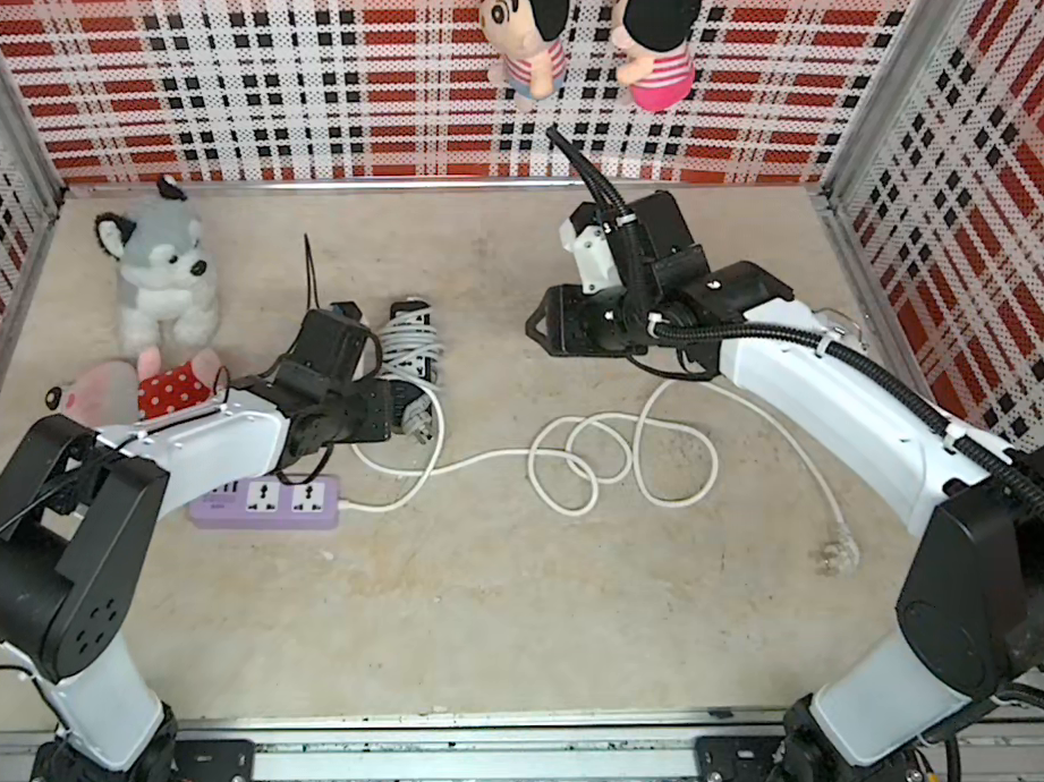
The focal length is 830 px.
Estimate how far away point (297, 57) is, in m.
1.120
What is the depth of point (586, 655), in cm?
82.7
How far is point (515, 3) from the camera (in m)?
0.933
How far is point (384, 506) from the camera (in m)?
0.918
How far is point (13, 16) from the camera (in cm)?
104.8
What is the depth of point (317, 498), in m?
0.901
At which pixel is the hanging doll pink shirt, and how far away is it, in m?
(652, 48), 0.984 m
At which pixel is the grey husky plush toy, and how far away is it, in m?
(167, 304), 0.997 m
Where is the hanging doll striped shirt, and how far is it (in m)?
(524, 3), 0.928 m
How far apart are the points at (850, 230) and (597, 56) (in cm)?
48.3
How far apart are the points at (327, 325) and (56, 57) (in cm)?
62.2
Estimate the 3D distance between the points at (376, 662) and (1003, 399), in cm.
75.4
